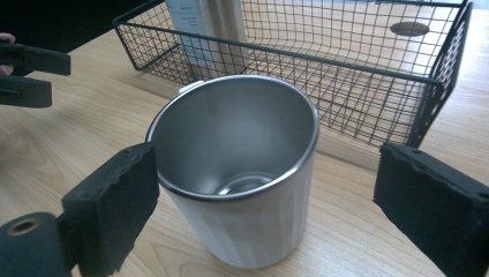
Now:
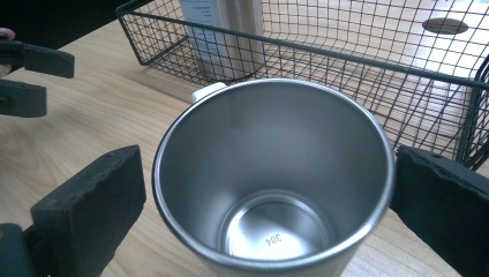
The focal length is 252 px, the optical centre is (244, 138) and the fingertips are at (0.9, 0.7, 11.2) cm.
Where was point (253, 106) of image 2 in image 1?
[225, 98]
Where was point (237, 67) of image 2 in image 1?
[221, 69]
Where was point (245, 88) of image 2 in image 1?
[218, 83]
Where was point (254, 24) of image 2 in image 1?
[236, 31]
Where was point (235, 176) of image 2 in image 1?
[215, 156]
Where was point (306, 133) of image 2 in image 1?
[269, 118]
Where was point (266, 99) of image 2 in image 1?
[235, 92]
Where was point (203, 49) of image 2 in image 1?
[191, 54]
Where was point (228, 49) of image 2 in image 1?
[212, 53]
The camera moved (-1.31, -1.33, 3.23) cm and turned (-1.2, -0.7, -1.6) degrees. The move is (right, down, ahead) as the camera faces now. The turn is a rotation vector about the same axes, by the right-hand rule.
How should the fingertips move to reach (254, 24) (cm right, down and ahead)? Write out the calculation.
Same point in image 1: (236, 31)
Lens distortion: small
Without the rotation = (236, 31) rotated by (1.2, 0.7, 1.6) degrees = (242, 25)
Disparity in x = 242 − 254 = -12 px
Pixels from centre = 242 − 244 = -2 px
Depth = (focal length × move right − pixels from centre × move ahead) / disparity = (252 × (-1.31) − (-2) × 3.23) / (-12) = (-330.12 − (-6.46)) / (-12) = -323.66 / (-12) = 27.0 cm
Right of the camera = (x − centre x) × depth / focal length = (254 − 244) × 27.0 / 252 = 1.1 cm
Down from the camera = (y − centre y) × depth / focal length = (24 − 138) × 27.0 / 252 = -12.2 cm
From the fingertips = (right, down, depth) − fingertips = (1.1, -12.2, 27.0) − (0.9, 0.7, 11.2) = (0.2, -12.9, 15.8) cm
Would the fingertips close on that exact spot? no
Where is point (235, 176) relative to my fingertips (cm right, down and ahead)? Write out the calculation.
Same point in image 1: (215, 156)
Lens distortion: small
Without the rotation = (215, 156) rotated by (1.2, 0.7, 1.6) degrees = (218, 150)
Disparity in y = 150 − 176 = -26 px
Pixels from centre = 150 − 138 = 12 px
Depth = (focal length × move down − pixels from centre × move ahead) / disparity = (252 × (-1.33) − 12 × 3.23) / (-26) = (-335.16 − 38.76) / (-26) = -373.92 / (-26) = 14.4 cm
Right of the camera = (x − centre x) × depth / focal length = (235 − 244) × 14.4 / 252 = -0.5 cm
Down from the camera = (y − centre y) × depth / focal length = (176 − 138) × 14.4 / 252 = 2.2 cm
From the fingertips = (right, down, depth) − fingertips = (-0.5, 2.2, 14.4) − (0.9, 0.7, 11.2) = (-1.4, 1.5, 3.2) cm
Would the fingertips close on that exact spot? no
